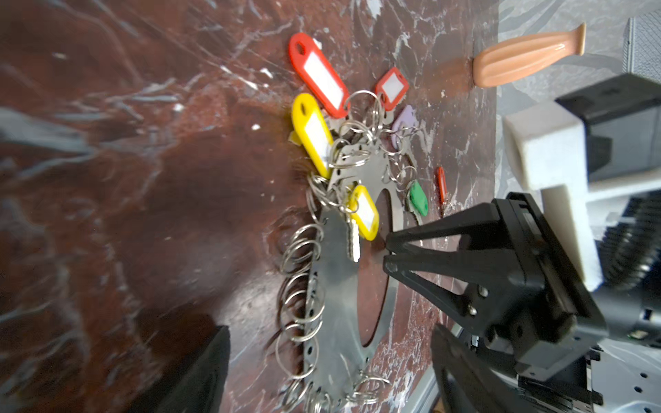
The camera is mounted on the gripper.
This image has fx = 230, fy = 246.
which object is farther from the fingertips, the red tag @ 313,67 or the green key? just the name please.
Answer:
the green key
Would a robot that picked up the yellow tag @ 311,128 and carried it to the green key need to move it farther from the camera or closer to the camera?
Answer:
farther
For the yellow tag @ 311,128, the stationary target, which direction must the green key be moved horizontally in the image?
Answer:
left
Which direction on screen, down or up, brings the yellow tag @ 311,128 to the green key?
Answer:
down
